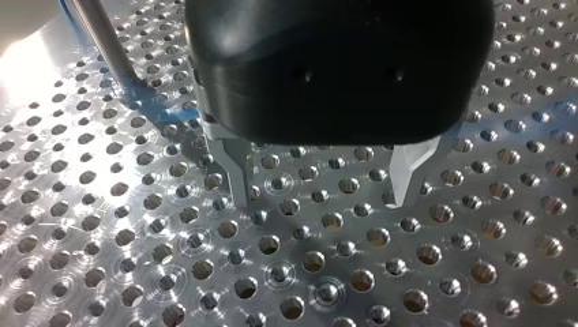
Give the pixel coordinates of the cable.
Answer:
(162, 112)

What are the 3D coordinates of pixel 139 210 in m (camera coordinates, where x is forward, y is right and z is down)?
(0.191, -0.071, 0.016)

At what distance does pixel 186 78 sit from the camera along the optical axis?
0.245 meters

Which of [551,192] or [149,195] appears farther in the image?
[149,195]

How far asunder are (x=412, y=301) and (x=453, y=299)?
0.015m

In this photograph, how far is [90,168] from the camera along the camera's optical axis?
0.210 meters

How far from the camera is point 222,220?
0.599ft

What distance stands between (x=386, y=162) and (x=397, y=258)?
4.9cm

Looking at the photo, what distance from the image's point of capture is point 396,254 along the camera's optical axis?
0.165 metres

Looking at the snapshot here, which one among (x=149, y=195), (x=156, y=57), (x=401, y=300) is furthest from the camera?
(x=156, y=57)

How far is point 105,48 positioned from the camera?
21.3cm

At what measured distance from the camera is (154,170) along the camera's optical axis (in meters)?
0.204

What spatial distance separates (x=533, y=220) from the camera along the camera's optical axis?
6.60 inches

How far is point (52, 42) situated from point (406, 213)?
262 millimetres

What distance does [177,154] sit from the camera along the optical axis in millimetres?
209

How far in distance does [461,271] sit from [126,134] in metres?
0.177

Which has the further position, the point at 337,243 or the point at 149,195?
the point at 149,195

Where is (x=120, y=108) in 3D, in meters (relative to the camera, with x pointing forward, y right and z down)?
(0.236, -0.098, -0.039)
